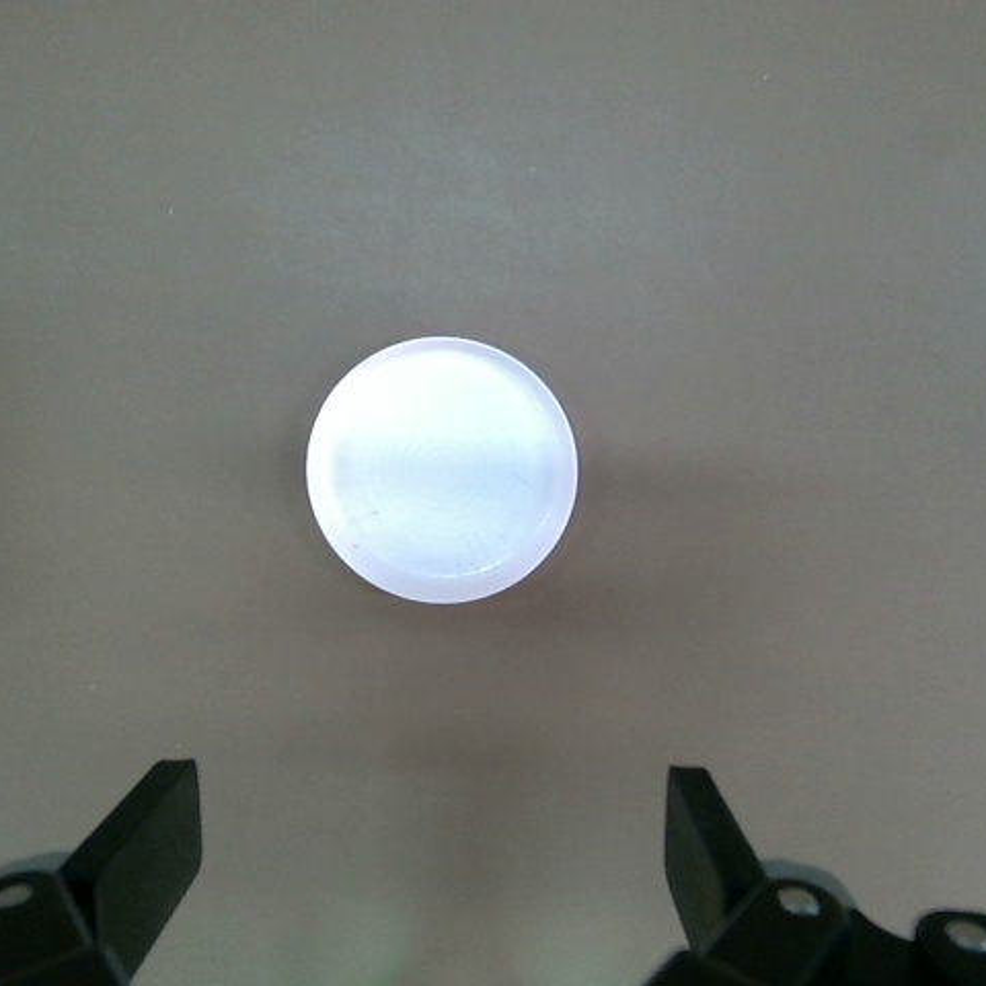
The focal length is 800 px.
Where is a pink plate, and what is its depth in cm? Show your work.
Pixel: (444, 469)
Edges: (307, 470), (578, 470)
Span in pixels = 578 - 307 = 271 px
Actual span ≈ 18.6 cm
Distance = focal length · actual span / span in pixels = 800 · 18.6 / 271 = 54.9 cm
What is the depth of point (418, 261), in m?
0.531
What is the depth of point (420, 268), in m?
0.532
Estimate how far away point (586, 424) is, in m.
0.555
